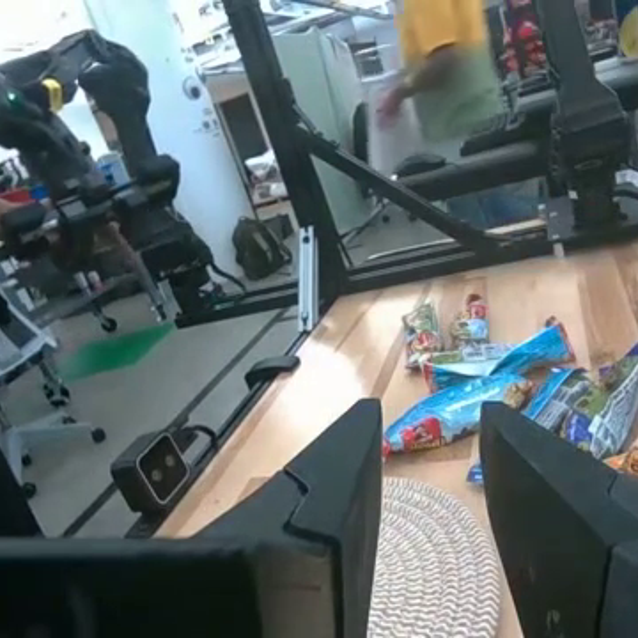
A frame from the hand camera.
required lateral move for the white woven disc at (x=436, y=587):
right
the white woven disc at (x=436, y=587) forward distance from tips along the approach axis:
0.133m
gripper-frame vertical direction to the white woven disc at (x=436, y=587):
down
